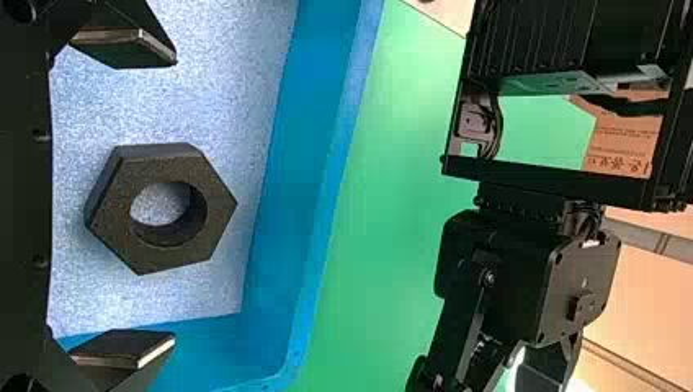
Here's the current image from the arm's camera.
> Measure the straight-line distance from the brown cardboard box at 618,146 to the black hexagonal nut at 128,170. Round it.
Roughly 248 centimetres.
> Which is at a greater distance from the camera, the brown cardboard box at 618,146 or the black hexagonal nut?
The brown cardboard box is farther.
